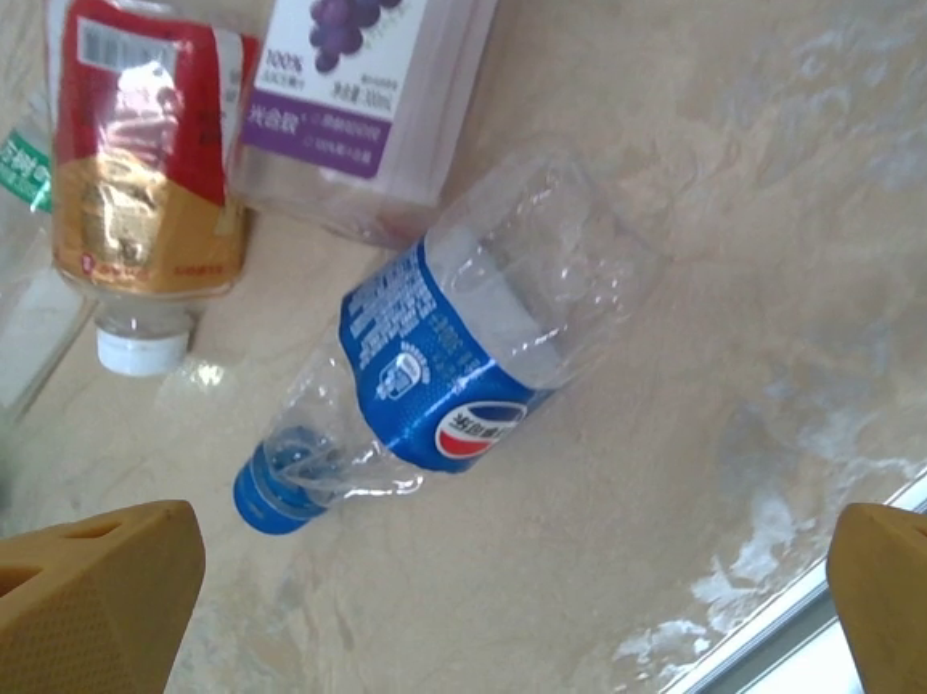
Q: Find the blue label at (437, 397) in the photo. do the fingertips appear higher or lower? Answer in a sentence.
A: In the photo, the fingertips appear lower than the blue label at (437, 397).
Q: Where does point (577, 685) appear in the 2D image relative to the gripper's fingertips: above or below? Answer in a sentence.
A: In the 2D image, point (577, 685) is below the gripper's fingertips.
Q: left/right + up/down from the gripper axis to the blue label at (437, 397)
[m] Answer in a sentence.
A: Go 0.020 m left and 0.023 m down.
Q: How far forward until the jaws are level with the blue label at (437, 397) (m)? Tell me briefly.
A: 0.067 m or so.
